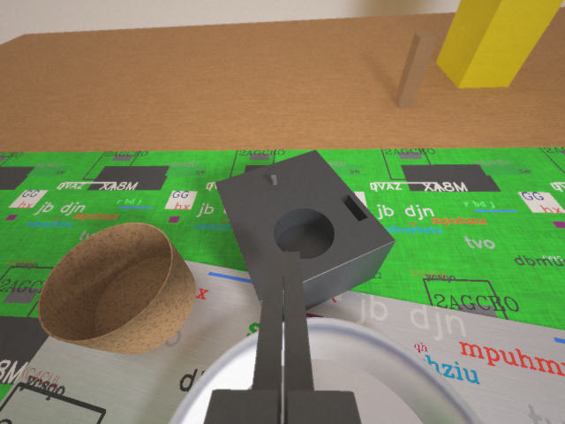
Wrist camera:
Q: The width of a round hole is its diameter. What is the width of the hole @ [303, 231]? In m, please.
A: Approx. 0.053 m
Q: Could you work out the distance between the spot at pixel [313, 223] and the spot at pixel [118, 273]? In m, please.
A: Approx. 0.222 m
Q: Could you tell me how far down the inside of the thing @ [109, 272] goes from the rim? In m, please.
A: Approx. 0.062 m
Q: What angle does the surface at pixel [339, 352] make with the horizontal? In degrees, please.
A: Approx. 28°
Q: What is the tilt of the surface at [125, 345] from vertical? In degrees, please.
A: Approx. 2°
